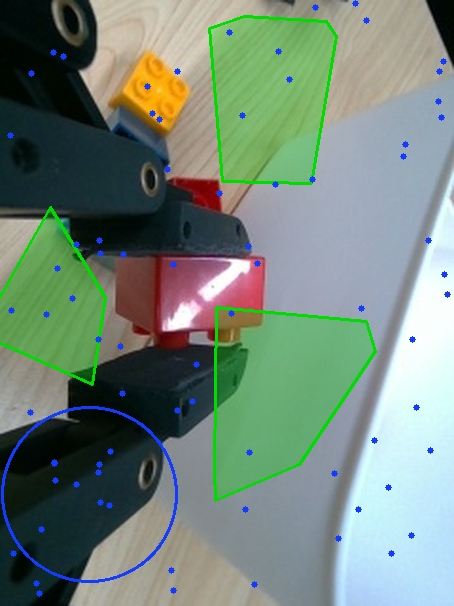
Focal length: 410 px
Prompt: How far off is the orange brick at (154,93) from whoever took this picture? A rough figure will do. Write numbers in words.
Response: Twenty-one centimetres

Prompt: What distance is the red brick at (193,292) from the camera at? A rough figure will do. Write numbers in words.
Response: Ten centimetres

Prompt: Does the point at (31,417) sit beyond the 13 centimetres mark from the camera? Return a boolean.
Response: True

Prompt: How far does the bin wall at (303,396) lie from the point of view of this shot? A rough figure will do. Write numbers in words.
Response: Thirteen centimetres

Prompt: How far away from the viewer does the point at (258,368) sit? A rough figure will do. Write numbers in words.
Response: Fifteen centimetres

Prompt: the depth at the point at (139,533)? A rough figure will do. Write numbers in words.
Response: Twenty-three centimetres

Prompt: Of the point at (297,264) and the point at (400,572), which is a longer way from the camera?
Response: The point at (400,572)

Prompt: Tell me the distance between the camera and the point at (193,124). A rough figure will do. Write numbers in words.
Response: Twenty-five centimetres

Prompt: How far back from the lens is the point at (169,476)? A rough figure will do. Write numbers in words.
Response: Sixteen centimetres

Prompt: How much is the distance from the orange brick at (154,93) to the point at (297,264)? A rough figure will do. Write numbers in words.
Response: Twelve centimetres

